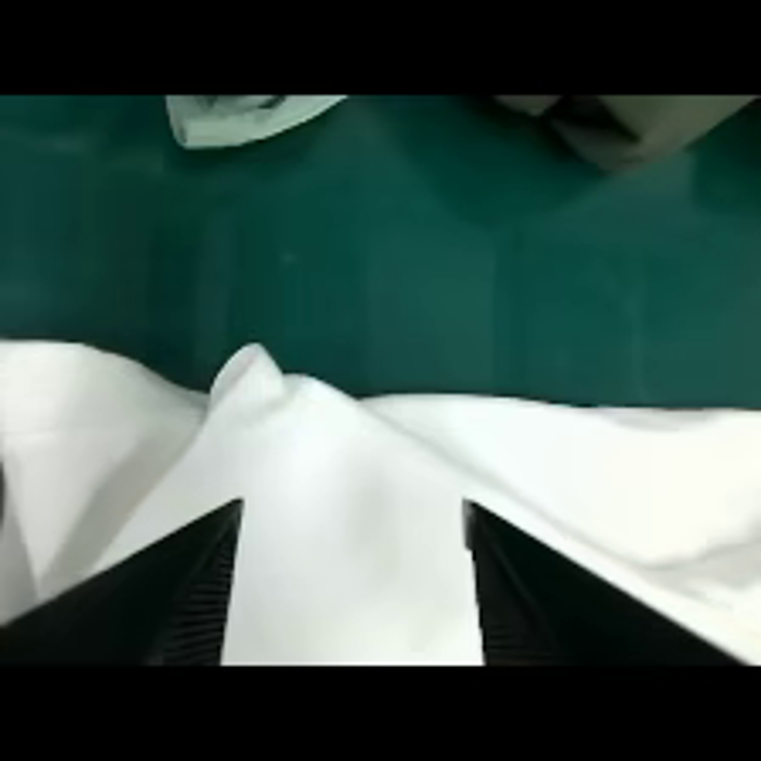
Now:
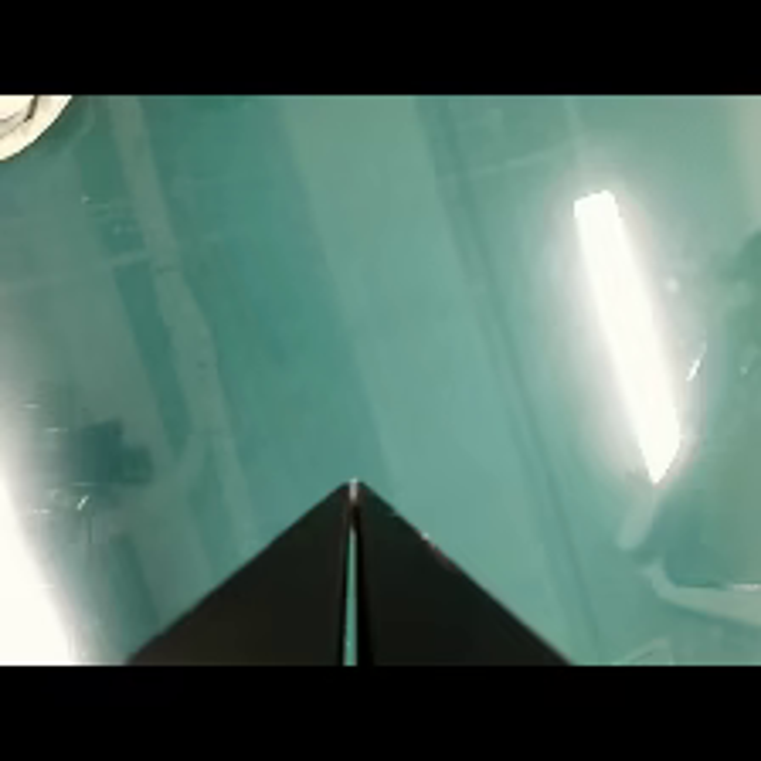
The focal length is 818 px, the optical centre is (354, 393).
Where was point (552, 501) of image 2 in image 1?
out of view
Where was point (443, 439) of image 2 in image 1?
out of view
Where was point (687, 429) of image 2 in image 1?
out of view
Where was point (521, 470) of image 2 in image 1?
out of view
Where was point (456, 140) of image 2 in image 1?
out of view
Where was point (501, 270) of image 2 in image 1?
out of view
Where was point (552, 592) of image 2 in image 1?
out of view
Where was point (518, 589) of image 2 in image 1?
out of view
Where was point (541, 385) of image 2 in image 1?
out of view
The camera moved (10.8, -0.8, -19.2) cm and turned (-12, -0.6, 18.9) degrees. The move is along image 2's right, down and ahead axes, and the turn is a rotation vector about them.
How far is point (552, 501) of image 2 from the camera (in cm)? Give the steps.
Match in image 1: out of view, so can't triangulate
Estimated depth ~ 53.3 cm
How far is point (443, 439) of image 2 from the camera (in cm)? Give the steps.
Match in image 1: out of view, so can't triangulate
Estimated depth ~ 51.2 cm
